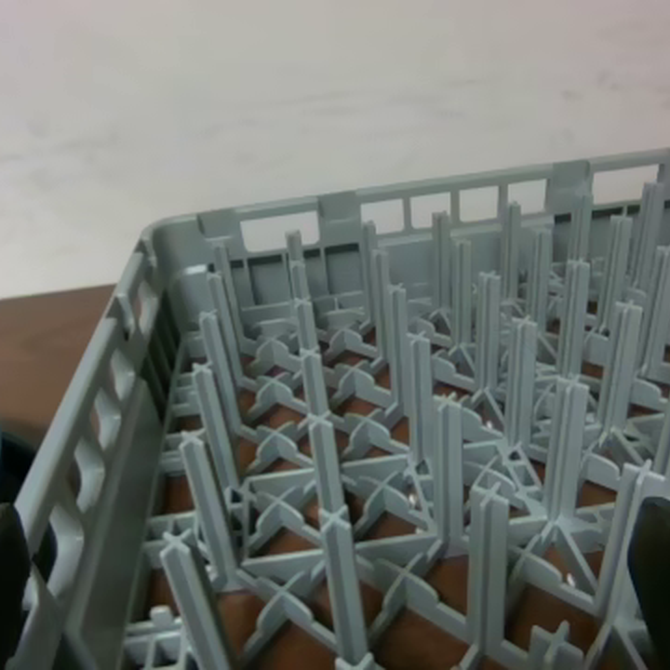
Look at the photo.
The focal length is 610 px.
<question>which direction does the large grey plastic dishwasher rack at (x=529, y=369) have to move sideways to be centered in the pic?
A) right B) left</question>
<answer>B) left</answer>
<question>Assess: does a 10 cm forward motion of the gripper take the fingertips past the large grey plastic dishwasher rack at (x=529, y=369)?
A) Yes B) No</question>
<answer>B) No</answer>
